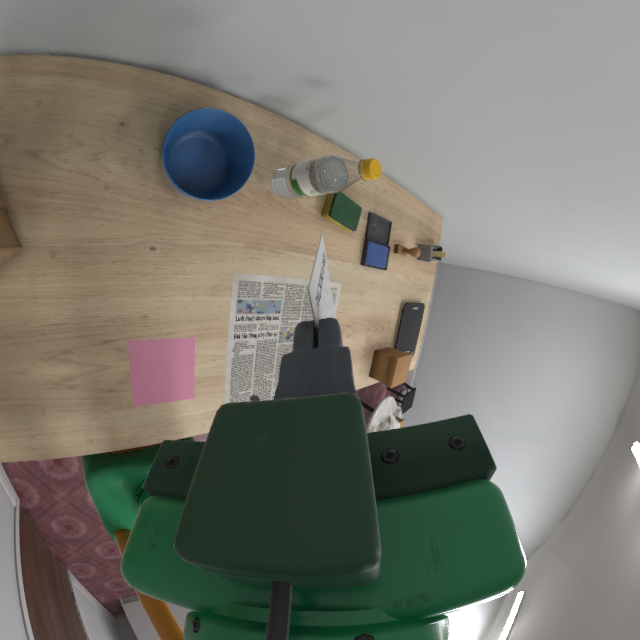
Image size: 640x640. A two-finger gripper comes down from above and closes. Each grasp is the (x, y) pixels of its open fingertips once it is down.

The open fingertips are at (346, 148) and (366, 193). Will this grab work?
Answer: Yes

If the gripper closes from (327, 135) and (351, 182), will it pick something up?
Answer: No

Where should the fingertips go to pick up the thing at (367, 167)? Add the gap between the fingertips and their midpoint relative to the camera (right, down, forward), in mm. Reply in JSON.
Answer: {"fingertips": [[355, 152], [361, 187]], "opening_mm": 54, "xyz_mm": [56, -218, 367]}

